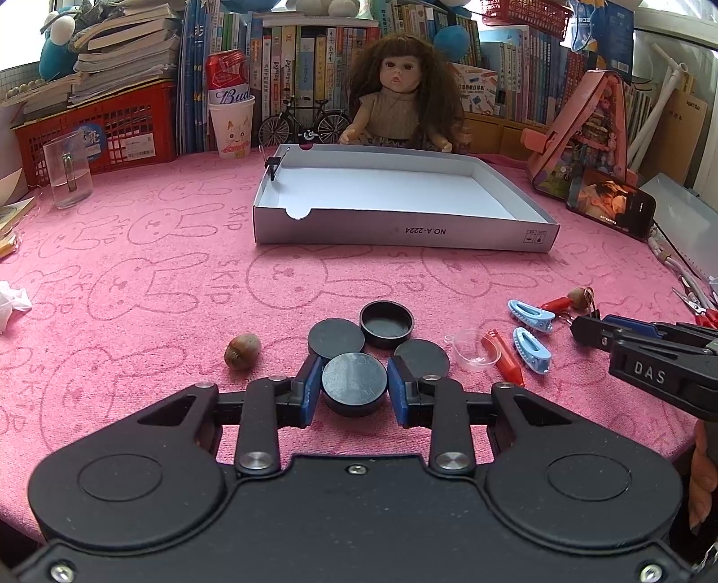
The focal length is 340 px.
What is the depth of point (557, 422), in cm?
7.3
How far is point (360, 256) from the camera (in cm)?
28.4
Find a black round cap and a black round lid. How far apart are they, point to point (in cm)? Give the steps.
Black round cap: at (387, 322), depth ~ 21.3 cm
Black round lid: at (332, 337), depth ~ 19.6 cm
Offset across the image ~ 3.4 cm
Depth offset = 21.3 - 19.6 = 1.7 cm
Distance = sqrt(offset across the image**2 + depth offset**2) = sqrt(3.4**2 + 1.7**2) = 3.8 cm
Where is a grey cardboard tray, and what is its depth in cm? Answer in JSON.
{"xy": [355, 195], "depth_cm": 38.8}
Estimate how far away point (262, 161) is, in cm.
49.2
